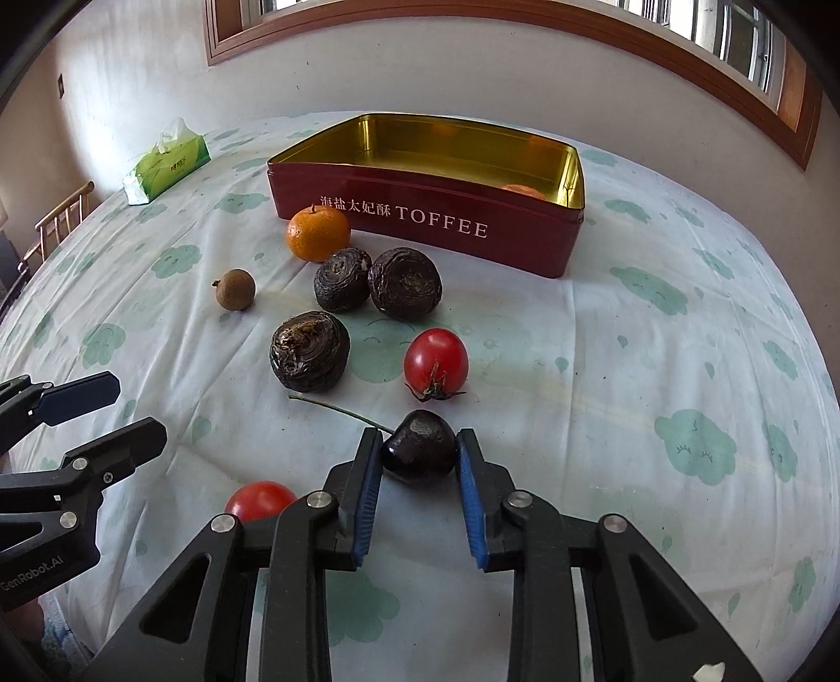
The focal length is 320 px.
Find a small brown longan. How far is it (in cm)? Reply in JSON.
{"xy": [235, 289], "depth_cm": 16.0}
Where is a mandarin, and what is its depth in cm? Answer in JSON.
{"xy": [318, 234], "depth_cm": 17.7}
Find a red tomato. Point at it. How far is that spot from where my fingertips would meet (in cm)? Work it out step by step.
Where the fingertips would meet: at (420, 445), depth ≈ 12.9 cm
Red tomato: at (436, 360), depth ≈ 12.6 cm
Forward = object depth − fingertip depth = 12.6 − 12.9 = -0.3 cm
Right of the fingertips ≈ 0.6 cm
Down from the fingertips ≈ -3.5 cm
Total distance = √(forward² + right² + down²) = √((-0.3)² + 0.6² + (-3.5)²) = 3.6 cm
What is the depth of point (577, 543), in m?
0.063
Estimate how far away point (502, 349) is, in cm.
15.8
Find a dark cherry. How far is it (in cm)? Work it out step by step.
Pixel: (420, 445)
Edges: (399, 477), (447, 422)
Span in pixels = √((447 − 399)² + (477 − 422)²) = 73 px
Physical span ≈ 2.6 cm
Distance = focal length × physical span / span in pixels = 320 × 2.6 / 73 = 11.4 cm
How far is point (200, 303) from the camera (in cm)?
17.8
